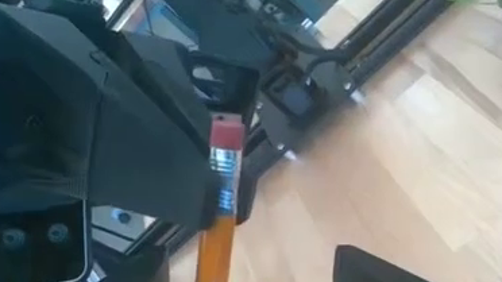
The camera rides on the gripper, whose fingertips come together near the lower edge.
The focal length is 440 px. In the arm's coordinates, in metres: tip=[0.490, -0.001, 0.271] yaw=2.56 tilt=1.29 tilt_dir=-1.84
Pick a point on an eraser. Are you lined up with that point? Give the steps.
Eraser: at (226, 132)
Going straight down, the gripper lands at: (261, 269)
Offset right in the image ≈ 0.017 m, after correcting for the viewing angle (in raw pixels, the point is left of the landing spot)
Offset up in the image ≈ 0.012 m
Image right, in the arm's axes = (cos(yaw), sin(yaw)) = (cos(2.56), sin(2.56)) = (-0.836, 0.549)
Image up, in the arm's axes = (-sin(yaw), cos(yaw)) = (-0.549, -0.836)
Move = offset right · image right + offset up · image up = 0.017 · (-0.836, 0.549) + 0.012 · (-0.549, -0.836) = (-0.021, -0.001) m
New position = tip + move = (0.490, -0.001) + (-0.021, -0.001) = (0.469, -0.002) m
Length of the move = √((-0.021)² + (-0.001)²) = 0.021 m
Lined up (within 0.02 m)? 0.021 ≥ 0.02, so no
